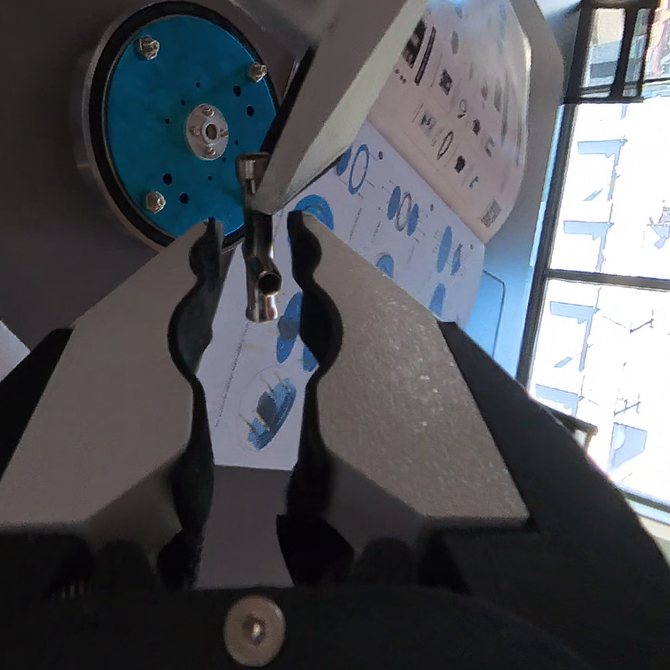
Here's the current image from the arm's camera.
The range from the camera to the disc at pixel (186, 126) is 17.1 cm.
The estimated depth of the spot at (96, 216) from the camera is 17.7 cm.
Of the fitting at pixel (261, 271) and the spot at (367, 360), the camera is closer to the spot at (367, 360).
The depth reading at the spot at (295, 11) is 9.8 cm.
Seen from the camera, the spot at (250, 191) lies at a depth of 12.4 cm.
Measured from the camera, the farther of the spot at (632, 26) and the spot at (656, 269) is the spot at (656, 269).
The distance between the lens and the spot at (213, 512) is 26.1 cm.
